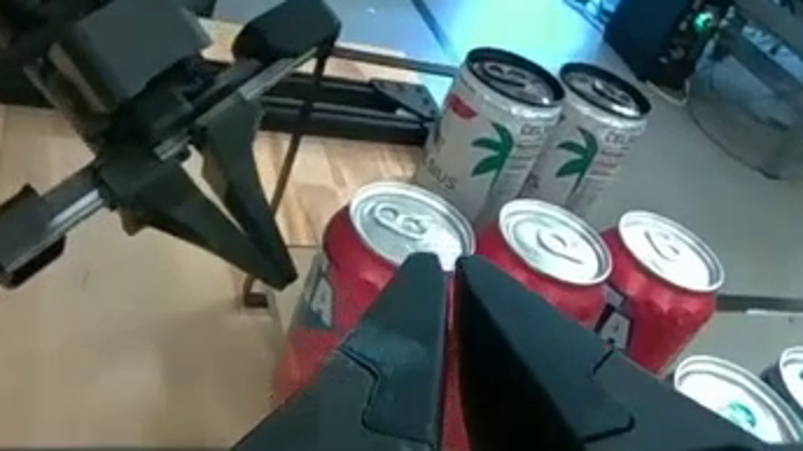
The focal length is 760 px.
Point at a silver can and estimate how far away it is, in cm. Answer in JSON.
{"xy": [503, 103], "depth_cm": 36.8}
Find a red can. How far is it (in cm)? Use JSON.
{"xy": [393, 225], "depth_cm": 30.8}
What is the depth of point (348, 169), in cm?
63.6
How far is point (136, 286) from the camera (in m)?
0.456
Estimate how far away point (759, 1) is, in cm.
318.3
